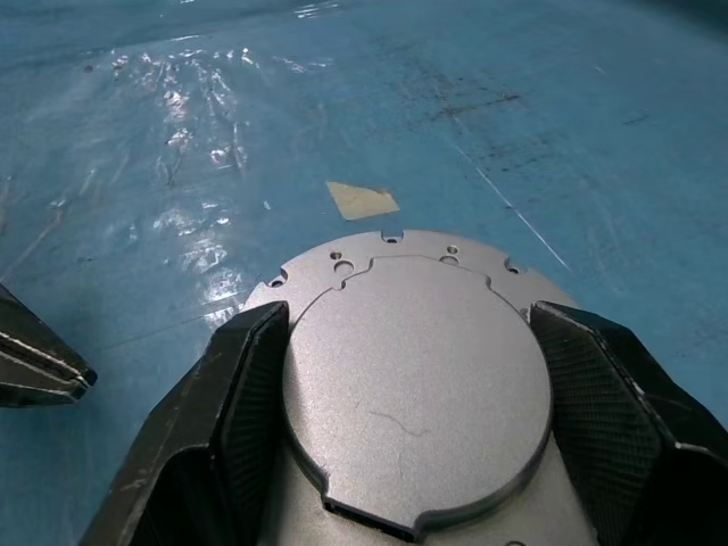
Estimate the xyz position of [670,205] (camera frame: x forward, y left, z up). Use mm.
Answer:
(193, -134, 30)

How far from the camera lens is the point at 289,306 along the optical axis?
0.347 ft

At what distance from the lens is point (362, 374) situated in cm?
8.7

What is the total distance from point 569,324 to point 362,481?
0.158ft

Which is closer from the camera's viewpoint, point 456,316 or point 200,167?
point 456,316

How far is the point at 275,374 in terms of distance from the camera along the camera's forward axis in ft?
0.286

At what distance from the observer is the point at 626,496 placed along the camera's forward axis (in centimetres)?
6.6

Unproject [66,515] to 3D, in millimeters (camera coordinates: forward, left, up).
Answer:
(120, 79, -65)

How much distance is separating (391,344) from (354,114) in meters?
0.185

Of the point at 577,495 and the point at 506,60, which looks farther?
the point at 506,60

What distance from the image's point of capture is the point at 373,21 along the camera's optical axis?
0.335 meters

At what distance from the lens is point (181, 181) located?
0.210 metres

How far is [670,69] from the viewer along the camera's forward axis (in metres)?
0.272

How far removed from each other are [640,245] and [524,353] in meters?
0.121

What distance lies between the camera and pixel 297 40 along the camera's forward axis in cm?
31.3

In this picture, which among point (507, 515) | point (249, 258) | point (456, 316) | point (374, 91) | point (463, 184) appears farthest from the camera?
point (374, 91)

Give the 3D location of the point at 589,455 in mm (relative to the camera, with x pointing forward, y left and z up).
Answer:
(75, -39, -30)

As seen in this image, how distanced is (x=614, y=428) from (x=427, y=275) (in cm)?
4.9

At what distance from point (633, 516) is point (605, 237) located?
5.55 inches

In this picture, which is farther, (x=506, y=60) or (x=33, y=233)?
(x=506, y=60)

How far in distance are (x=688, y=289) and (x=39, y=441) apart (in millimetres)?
222

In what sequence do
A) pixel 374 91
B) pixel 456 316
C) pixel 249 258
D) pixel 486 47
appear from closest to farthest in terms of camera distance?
pixel 456 316, pixel 249 258, pixel 374 91, pixel 486 47

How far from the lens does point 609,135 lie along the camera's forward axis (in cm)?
22.7
